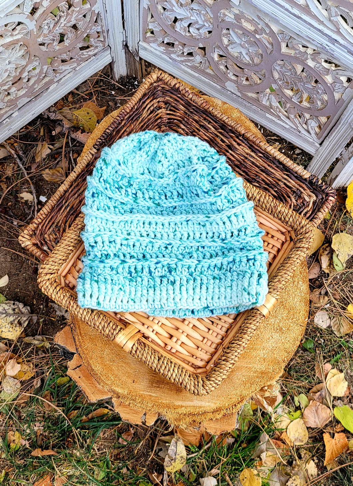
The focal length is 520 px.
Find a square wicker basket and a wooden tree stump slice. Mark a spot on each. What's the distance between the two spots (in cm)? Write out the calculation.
Square wicker basket: at (184, 121), depth ≈ 69.3 cm
Wooden tree stump slice: at (174, 399), depth ≈ 67.5 cm
Offset in the image plane ≈ 36.9 cm
Depth offset = 69.3 - 67.5 = 1.8 cm
Distance = sqrt(offset in the image plane^2 + depth offset^2) = sqrt(36.9^2 + 1.8^2) = 36.9 cm
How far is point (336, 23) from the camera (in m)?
0.647
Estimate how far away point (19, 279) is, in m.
0.876
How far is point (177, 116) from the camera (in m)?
0.693
